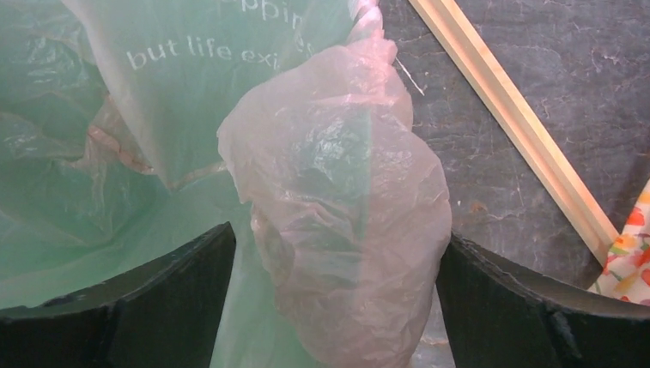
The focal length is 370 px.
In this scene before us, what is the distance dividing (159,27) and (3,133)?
10.8 centimetres

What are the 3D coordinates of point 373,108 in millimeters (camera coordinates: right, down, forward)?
(15, -23, 114)

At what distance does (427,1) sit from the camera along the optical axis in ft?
1.225

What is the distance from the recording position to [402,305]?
4.52 inches

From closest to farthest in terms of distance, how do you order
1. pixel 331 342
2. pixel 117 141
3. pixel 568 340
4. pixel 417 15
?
1. pixel 568 340
2. pixel 331 342
3. pixel 117 141
4. pixel 417 15

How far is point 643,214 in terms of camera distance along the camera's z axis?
0.365m

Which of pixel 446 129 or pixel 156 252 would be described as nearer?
pixel 156 252

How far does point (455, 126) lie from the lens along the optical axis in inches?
15.71

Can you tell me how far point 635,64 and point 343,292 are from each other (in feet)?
1.693

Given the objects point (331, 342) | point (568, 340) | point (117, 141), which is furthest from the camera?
point (117, 141)

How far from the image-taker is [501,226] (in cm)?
40.4

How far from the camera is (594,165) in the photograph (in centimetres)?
42.2

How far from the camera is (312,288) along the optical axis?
115 mm

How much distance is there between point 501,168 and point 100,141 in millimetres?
380

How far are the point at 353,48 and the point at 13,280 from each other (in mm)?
216

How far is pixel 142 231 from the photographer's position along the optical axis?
281mm

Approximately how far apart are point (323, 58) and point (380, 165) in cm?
3.9

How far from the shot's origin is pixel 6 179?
0.205m

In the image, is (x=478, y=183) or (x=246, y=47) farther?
(x=478, y=183)

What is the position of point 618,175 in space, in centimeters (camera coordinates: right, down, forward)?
(34.7, -1.0, 42.6)

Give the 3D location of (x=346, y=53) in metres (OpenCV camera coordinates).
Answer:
(0.007, -0.041, 0.116)

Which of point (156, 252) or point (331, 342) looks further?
point (156, 252)

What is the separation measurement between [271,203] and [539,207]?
1.279 feet
